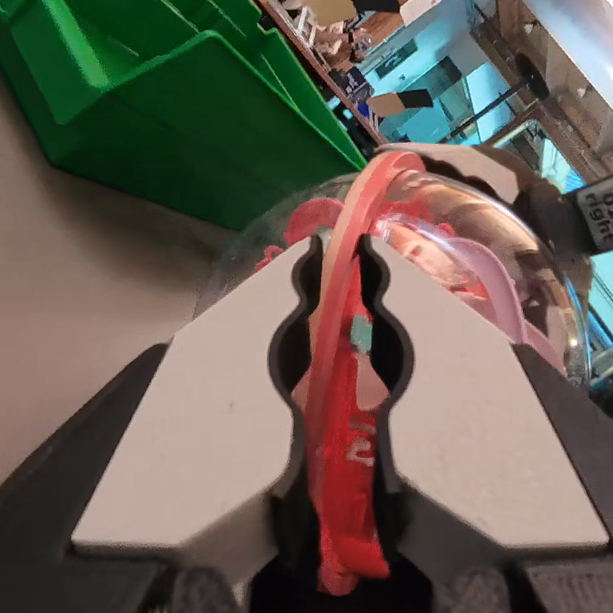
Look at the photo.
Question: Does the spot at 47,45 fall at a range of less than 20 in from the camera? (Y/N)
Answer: Y

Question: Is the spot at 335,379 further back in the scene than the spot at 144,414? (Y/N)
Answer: Y

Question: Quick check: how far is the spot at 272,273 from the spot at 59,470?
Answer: approx. 2.2 in

